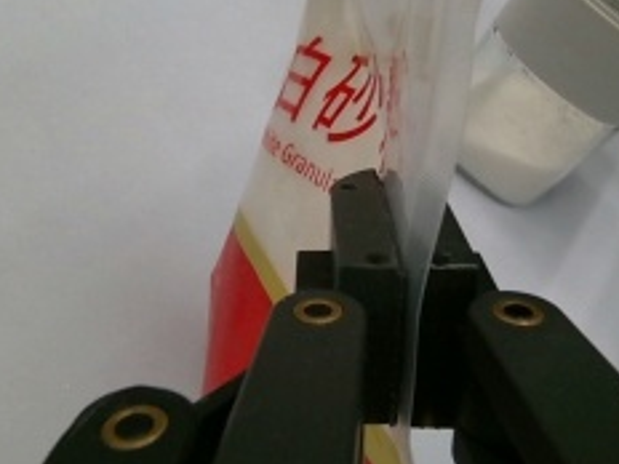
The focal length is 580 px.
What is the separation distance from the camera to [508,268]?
10.49 inches

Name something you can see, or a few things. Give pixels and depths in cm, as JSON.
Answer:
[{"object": "bag", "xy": [358, 94], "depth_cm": 12.1}]

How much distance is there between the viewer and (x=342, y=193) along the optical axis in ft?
0.350

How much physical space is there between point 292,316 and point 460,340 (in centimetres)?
2.6

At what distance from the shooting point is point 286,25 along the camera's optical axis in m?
0.297

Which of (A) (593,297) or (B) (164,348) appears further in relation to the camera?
(A) (593,297)

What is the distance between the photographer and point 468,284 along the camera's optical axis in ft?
0.270

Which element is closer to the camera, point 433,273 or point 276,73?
point 433,273

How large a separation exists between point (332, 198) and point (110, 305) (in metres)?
0.120

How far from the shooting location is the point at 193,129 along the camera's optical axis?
24.4cm

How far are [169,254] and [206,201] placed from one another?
2.8 centimetres

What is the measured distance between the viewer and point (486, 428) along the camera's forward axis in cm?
7.5

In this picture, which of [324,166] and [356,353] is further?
[324,166]

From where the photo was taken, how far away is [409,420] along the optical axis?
85mm

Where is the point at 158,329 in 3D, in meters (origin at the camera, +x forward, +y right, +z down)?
(0.197, -0.051, 0.033)

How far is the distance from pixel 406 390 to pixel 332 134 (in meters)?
0.064

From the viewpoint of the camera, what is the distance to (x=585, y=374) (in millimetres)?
62

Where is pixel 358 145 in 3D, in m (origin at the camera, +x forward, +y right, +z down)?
(0.124, 0.011, -0.019)
